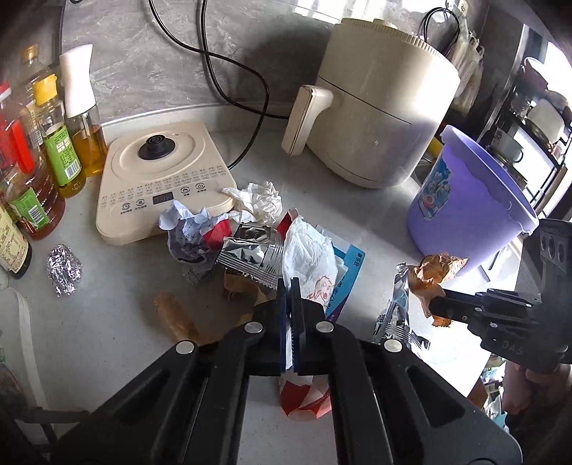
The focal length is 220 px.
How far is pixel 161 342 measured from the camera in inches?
5.74

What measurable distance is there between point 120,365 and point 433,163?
2.540 ft

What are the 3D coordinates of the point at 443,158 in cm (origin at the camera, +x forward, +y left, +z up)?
(21.6, -20.2, 9.1)

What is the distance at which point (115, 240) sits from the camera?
169mm

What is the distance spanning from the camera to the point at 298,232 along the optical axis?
161 millimetres

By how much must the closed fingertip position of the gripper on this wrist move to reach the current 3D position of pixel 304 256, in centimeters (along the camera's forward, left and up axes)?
(2.6, -1.4, 1.5)

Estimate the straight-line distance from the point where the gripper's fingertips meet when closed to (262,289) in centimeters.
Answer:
3.0

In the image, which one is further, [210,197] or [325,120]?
[325,120]

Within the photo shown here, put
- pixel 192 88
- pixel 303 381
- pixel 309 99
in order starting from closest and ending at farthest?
1. pixel 303 381
2. pixel 309 99
3. pixel 192 88

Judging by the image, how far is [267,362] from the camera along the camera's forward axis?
66mm

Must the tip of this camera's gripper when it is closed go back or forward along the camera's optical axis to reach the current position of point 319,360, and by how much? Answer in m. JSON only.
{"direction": "back", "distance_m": 0.064}

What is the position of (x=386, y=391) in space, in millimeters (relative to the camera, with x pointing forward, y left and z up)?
(51, -33, -53)

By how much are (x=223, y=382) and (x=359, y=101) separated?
0.309 meters

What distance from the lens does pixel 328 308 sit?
17.7cm

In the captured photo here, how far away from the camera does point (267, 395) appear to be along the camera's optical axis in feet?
0.458

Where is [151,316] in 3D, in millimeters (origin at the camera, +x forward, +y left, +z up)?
(157, 118, -77)

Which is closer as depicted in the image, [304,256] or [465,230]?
[304,256]

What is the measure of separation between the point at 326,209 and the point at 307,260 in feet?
0.482

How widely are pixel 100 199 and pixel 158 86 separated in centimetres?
21.2

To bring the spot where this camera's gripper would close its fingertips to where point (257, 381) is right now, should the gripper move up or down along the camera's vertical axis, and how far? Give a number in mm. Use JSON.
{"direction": "down", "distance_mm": 88}

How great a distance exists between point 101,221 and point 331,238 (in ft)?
0.816

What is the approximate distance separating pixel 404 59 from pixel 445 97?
113 mm

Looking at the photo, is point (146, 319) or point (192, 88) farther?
point (192, 88)

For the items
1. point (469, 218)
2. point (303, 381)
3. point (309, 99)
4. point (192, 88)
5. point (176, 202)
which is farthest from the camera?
point (192, 88)

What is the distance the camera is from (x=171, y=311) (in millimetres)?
148

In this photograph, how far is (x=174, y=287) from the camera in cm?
18.0

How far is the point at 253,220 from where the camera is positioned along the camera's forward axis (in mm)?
240
